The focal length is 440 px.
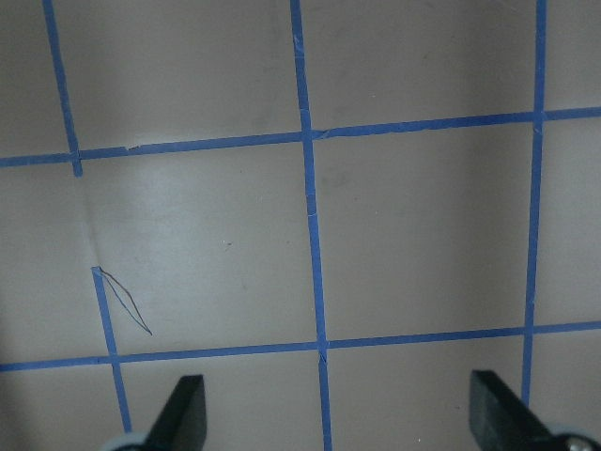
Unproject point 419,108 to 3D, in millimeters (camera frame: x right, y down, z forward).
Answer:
(119, -120, 446)

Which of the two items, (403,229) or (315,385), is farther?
(315,385)

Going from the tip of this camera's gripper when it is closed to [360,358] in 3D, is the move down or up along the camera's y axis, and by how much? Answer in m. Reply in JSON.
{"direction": "down", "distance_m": 0.098}

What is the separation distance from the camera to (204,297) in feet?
1.631

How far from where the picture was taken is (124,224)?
1.568 feet

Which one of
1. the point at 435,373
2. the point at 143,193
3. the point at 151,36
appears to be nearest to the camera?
the point at 151,36

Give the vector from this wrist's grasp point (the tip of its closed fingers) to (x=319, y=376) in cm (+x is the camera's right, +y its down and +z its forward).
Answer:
(0.9, 12.2, 35.9)

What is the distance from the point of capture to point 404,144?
454 millimetres

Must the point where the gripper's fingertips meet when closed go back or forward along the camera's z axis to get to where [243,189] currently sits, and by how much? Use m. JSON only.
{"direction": "forward", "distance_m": 0.307}

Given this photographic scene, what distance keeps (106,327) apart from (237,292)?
160 mm

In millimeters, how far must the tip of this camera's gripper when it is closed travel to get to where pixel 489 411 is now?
54

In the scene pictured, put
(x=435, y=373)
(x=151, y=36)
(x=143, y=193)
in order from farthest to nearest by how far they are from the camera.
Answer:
(x=435, y=373) > (x=143, y=193) > (x=151, y=36)

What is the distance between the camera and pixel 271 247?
0.483 metres

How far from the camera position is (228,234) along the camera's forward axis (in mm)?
479

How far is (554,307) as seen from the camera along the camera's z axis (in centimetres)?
49.6

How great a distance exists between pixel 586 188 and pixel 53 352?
630 mm

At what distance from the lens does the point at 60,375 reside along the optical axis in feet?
1.715

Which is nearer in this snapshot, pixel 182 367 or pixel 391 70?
pixel 391 70

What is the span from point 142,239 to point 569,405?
541 mm

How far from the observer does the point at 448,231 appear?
476 mm

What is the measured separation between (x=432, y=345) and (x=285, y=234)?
21.5 cm

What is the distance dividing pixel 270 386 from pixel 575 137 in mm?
434

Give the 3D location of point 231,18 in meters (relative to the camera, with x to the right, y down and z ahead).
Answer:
(-0.070, -0.203, 0.428)

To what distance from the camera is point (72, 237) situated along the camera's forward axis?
1.581ft

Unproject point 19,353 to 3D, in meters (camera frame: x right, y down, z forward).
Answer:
(-0.337, 0.153, 0.517)

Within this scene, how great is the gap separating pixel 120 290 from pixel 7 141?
0.198 meters
